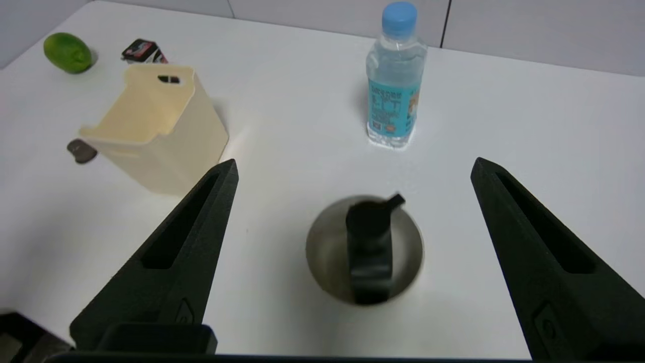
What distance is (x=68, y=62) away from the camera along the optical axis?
598 millimetres

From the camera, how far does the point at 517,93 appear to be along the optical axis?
0.488 metres

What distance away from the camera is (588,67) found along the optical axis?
486 mm

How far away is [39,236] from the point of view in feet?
1.382

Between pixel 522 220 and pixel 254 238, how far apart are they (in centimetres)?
33.4

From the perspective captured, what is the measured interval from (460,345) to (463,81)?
0.386 meters

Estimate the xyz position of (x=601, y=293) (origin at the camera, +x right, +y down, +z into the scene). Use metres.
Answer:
(0.062, 0.024, 0.073)

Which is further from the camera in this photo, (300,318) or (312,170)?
(312,170)

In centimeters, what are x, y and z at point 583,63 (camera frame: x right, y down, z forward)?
(38.3, -18.1, 48.1)

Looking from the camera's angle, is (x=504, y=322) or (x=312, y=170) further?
(x=312, y=170)

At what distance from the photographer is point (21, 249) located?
412 millimetres

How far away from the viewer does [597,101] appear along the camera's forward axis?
0.461m

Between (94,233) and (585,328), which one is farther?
(94,233)

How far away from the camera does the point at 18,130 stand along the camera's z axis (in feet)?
1.794

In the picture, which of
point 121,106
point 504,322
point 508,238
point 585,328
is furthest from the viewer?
point 121,106

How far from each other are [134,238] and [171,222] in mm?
371

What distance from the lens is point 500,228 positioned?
108 mm

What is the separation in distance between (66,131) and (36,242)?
21.0 centimetres

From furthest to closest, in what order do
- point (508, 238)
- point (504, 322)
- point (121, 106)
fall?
point (121, 106) → point (504, 322) → point (508, 238)

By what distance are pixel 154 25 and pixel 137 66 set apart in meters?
0.394

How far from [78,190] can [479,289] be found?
532 millimetres

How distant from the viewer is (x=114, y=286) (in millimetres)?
74

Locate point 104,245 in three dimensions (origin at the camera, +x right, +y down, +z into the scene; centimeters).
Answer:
(-27.5, 7.4, 40.5)
